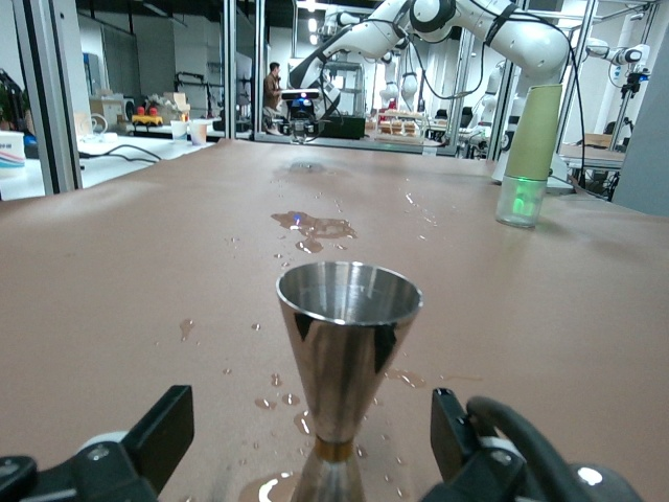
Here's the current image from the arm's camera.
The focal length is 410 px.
From the jaws, the pouring lip at (391, 321) is off to the right as seen in the photo.
From the steel jigger at (349, 313), the jaws are off to the left as seen in the photo.
